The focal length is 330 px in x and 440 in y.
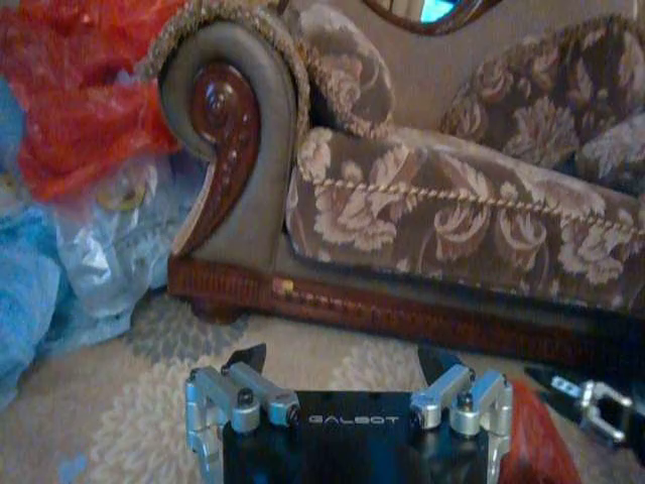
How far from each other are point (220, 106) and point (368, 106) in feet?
1.144

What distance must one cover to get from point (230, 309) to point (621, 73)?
1.674 metres

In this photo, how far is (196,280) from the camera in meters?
0.863

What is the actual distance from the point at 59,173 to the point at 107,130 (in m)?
0.132

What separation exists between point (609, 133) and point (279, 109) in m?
1.299

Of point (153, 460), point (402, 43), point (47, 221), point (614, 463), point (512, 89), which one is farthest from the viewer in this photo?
point (402, 43)

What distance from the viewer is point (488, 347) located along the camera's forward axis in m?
0.973

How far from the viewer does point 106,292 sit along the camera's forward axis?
0.768 m

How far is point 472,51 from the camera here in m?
1.508

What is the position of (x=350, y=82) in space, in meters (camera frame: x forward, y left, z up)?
(0.795, -0.055, 0.295)

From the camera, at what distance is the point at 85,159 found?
78.8 centimetres

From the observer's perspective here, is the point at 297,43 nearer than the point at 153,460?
No

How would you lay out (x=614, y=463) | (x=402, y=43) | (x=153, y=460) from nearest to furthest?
(x=153, y=460) < (x=614, y=463) < (x=402, y=43)

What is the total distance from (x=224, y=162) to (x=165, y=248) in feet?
0.858

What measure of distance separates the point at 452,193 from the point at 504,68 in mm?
819

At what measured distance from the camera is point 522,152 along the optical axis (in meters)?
1.307

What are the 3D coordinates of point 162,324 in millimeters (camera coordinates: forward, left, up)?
(896, 453, -165)

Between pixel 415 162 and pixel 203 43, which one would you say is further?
pixel 415 162

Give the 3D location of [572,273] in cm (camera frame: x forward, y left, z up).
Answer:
(81.6, -61.5, -5.6)

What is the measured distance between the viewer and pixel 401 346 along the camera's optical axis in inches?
41.36

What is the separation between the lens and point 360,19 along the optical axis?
1449 millimetres

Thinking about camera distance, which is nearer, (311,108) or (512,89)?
(311,108)

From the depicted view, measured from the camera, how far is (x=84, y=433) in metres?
0.651
